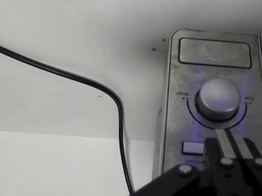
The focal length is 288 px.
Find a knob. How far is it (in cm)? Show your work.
Location: (219, 99)
Edge pixels: (209, 120), (227, 80)
Span in the image = sqrt((227 - 209)^2 + (120 - 80)^2) = 44 px
Real span: about 3.3 cm
Depth = focal length * real span / span in the image = 288 * 3.3 / 44 = 21.6 cm
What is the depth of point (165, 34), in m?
0.277
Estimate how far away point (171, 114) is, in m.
0.209
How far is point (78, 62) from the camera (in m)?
0.324
